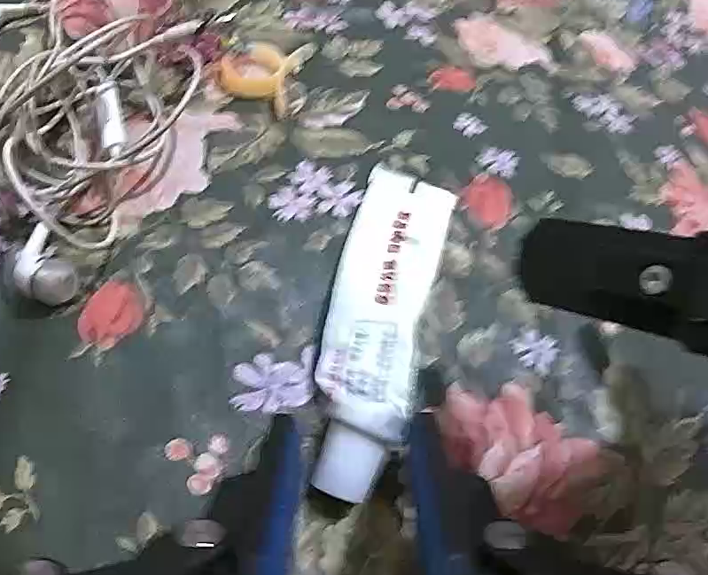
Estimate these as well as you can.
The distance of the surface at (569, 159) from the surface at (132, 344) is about 6.6 inches.
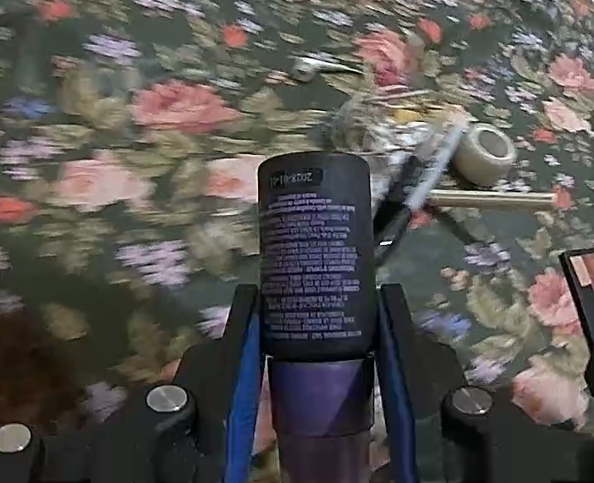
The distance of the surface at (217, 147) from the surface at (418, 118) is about 6.2 inches.
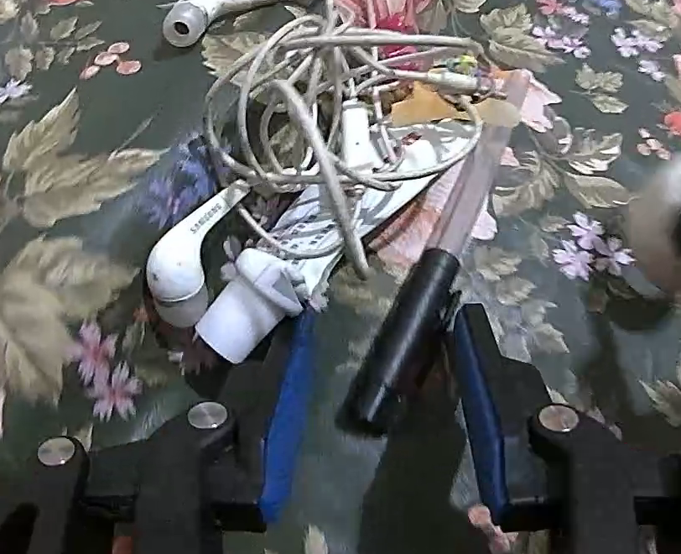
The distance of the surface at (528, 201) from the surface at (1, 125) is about 6.1 inches.
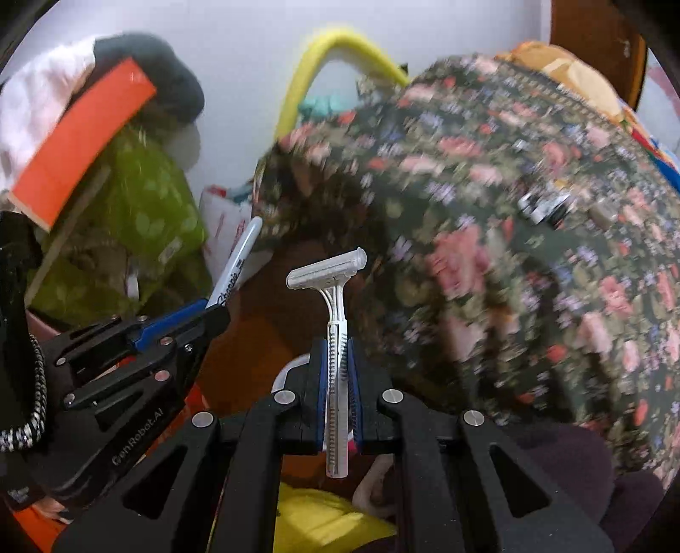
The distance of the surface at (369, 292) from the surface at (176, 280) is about 22.1 inches.
